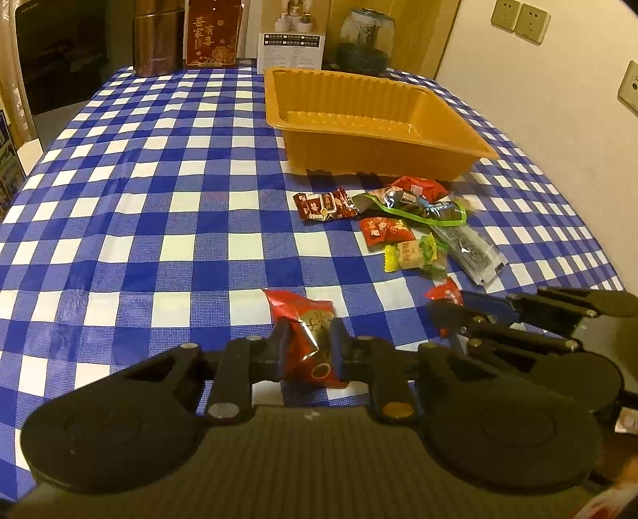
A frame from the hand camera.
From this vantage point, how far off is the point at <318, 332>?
About 5.4 inches
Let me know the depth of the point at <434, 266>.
About 9.0 inches
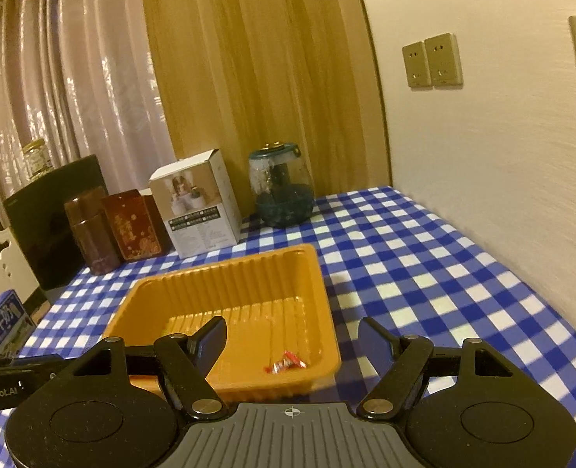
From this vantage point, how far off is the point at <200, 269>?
About 15.4 inches
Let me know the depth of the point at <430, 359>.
About 3.0 inches
